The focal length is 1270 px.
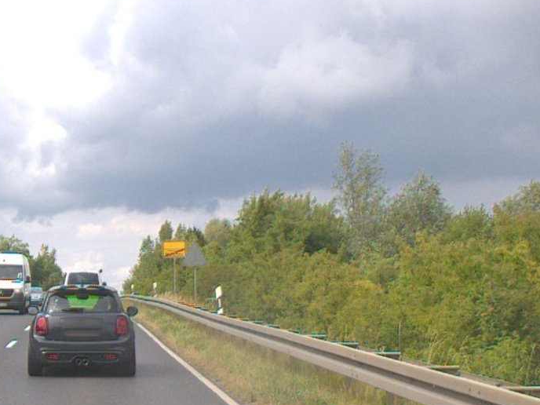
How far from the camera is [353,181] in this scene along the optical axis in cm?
5597

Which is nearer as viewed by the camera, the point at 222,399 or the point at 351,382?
the point at 351,382

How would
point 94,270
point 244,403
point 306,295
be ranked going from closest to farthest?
point 244,403 → point 306,295 → point 94,270

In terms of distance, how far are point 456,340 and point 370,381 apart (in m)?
4.22

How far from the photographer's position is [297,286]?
94.9ft

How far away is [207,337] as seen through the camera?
2828 centimetres

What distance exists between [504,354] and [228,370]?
6.63 m

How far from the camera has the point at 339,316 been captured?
24.7 m

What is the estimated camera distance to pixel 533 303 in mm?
15572

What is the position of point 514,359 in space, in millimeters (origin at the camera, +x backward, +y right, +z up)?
(-14453, 2698, -1665)

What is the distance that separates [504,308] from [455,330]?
1.22 metres

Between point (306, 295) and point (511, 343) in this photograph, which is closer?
point (511, 343)

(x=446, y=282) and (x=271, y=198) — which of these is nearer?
(x=446, y=282)

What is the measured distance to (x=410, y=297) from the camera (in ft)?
69.6

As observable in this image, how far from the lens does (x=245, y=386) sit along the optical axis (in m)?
17.4

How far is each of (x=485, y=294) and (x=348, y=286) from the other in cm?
1200

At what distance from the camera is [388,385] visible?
1180cm

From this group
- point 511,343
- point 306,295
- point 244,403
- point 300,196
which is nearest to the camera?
point 511,343

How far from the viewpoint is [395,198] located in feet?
172

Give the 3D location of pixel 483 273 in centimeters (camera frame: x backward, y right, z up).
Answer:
(-1758, 286, -92)

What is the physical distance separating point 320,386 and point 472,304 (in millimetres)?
2565

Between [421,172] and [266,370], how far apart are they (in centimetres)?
3412

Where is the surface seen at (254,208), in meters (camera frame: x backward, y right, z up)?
(-61.26, -0.76, -0.27)
